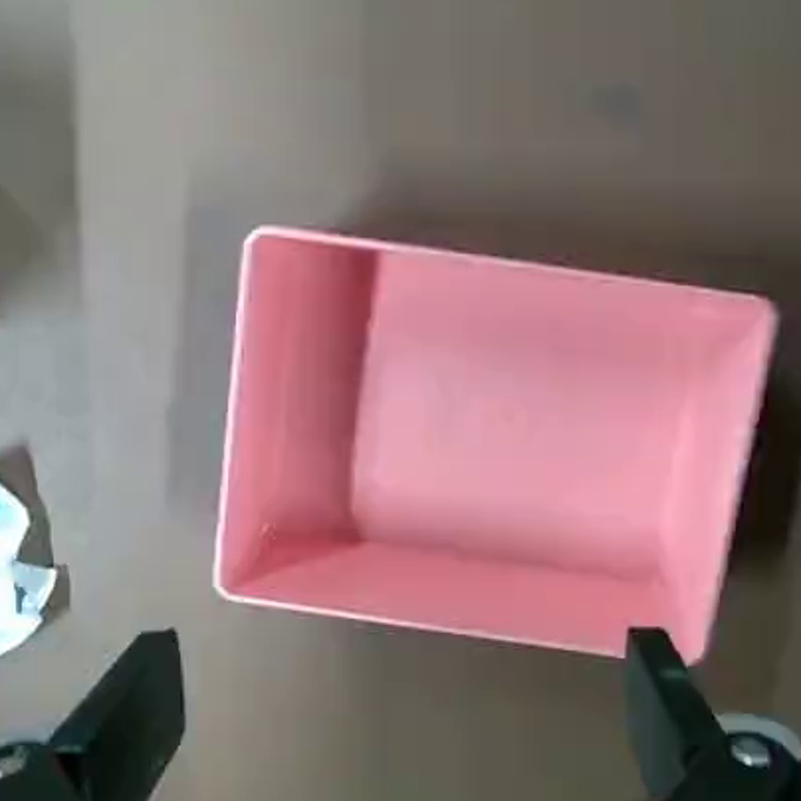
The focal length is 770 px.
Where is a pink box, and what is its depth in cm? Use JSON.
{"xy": [482, 445], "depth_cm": 57.5}
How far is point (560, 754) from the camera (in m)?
0.617
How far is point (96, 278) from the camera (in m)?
0.570
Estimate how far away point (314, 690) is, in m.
0.616
